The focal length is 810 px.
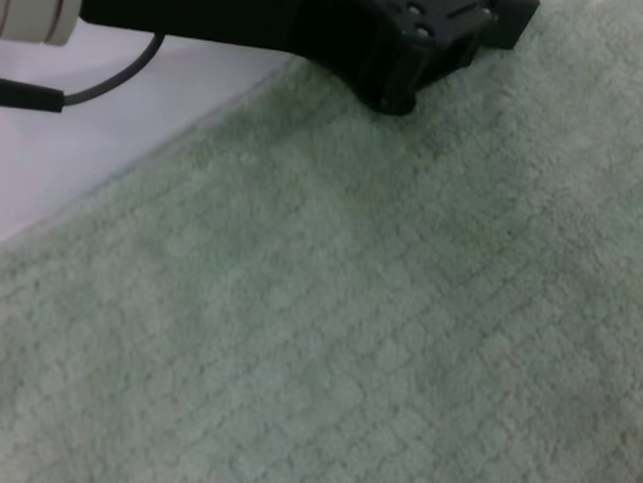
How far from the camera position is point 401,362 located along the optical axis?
0.227 metres

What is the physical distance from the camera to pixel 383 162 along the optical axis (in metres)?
0.256

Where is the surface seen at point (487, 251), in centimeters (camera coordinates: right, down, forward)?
(4.9, 0.3, 23.8)

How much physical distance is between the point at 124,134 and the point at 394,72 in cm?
10.2

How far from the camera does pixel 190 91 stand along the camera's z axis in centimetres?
28.4

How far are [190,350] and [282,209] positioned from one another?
0.051 metres

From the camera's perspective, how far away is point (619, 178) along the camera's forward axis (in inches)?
9.53

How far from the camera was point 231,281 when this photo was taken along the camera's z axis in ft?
0.808

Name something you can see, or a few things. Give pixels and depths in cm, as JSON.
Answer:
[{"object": "towel", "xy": [388, 339], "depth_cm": 23.1}]

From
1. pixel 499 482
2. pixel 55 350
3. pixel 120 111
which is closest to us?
pixel 499 482

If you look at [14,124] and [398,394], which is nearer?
[398,394]

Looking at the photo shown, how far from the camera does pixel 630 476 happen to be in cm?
20.6

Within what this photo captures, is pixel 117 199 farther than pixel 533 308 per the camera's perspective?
Yes

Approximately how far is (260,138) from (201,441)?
0.098 m

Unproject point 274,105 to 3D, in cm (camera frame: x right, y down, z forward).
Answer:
(-1.6, -4.5, 27.1)

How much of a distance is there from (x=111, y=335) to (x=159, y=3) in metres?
0.097

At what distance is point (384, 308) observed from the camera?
235mm

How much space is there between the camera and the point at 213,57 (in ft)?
0.950
